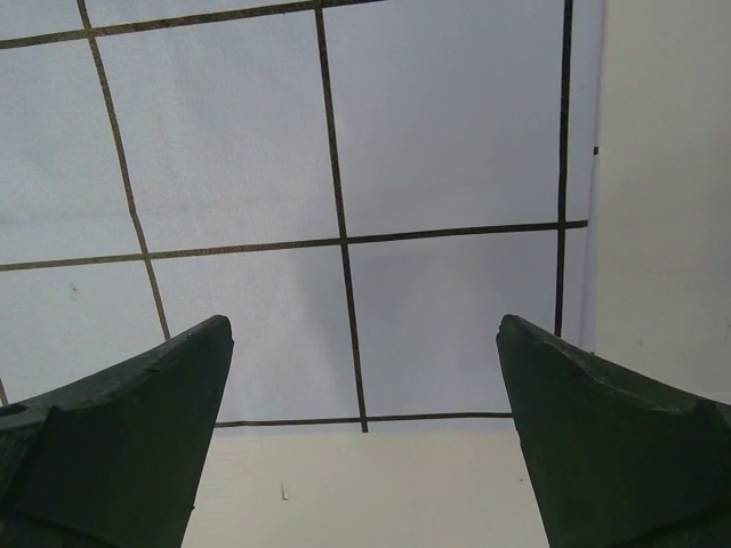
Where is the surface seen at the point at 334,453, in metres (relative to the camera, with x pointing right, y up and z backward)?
(-0.016, -0.085, -0.209)

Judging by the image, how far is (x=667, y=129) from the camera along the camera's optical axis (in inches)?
6.20

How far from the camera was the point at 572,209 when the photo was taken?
6.62 inches

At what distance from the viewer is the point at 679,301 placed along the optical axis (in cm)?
17.7

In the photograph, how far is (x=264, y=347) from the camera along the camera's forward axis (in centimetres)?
19.4

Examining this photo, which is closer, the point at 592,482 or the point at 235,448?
the point at 592,482

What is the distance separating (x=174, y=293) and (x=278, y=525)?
130 millimetres

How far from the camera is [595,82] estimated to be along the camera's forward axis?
0.154 m

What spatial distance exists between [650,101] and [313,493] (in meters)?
0.220

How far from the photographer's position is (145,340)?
0.196m

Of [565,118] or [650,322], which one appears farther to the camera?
[650,322]

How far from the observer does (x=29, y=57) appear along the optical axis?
0.533ft

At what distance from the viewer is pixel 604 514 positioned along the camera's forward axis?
0.275 ft

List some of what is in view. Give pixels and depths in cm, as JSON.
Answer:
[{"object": "bare table", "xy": [377, 491], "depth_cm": 21.5}, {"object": "flat cloth", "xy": [342, 172], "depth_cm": 16.9}]

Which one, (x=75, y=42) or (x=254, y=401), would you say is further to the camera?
(x=254, y=401)

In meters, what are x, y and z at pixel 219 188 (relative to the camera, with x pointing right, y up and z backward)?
(-0.058, 0.033, -0.174)

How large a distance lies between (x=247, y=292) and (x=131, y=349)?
6.2 centimetres

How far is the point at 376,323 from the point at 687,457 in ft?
0.433
